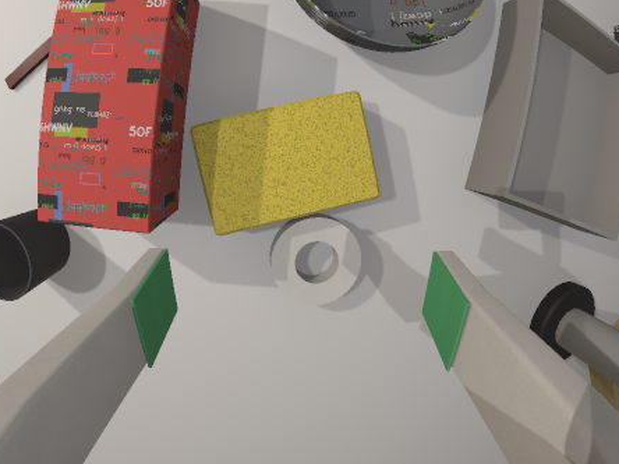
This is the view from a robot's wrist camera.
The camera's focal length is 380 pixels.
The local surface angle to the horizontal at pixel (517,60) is 90°.
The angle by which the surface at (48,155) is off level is 0°.
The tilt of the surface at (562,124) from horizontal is 0°.
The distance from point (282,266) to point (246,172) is 7.5 centimeters.
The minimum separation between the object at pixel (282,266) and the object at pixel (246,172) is 0.6 centimeters.
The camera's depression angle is 75°.
